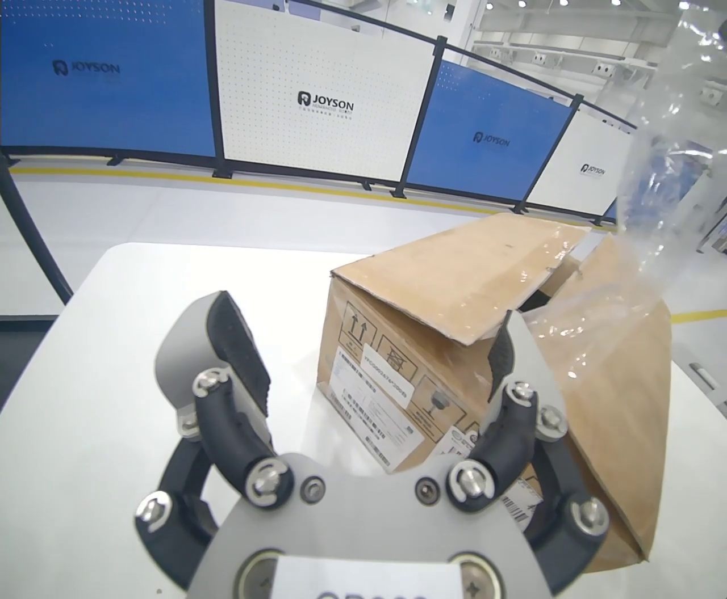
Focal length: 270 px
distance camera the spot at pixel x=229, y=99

6 ft, roughly.

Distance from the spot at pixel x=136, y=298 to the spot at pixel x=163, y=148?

That's roughly 7 ft.

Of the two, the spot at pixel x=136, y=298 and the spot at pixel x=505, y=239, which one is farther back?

That's the spot at pixel x=136, y=298.

